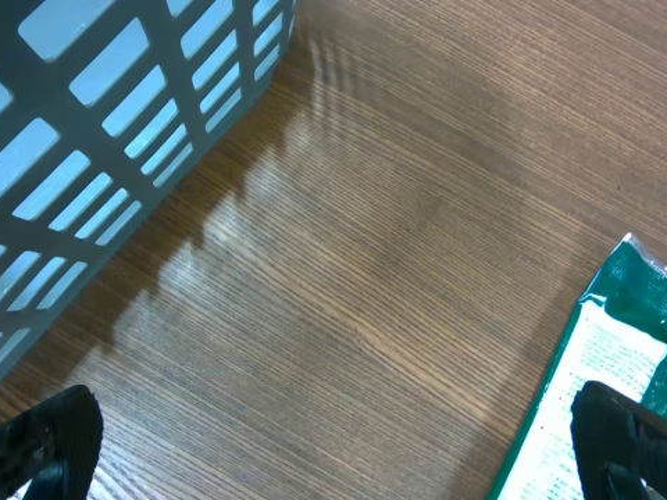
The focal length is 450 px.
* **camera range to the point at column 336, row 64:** 28.8 centimetres.
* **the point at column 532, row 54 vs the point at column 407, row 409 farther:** The point at column 532, row 54.
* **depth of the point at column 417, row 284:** 26.4 centimetres.
